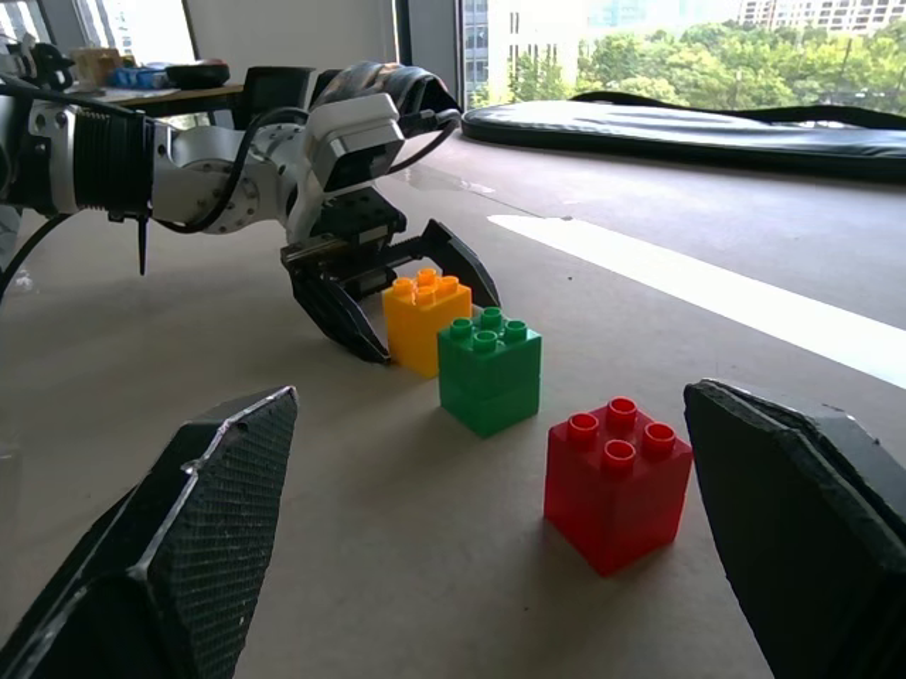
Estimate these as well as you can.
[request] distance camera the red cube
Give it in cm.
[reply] 15.7 cm
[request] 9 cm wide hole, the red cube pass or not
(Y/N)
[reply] Y
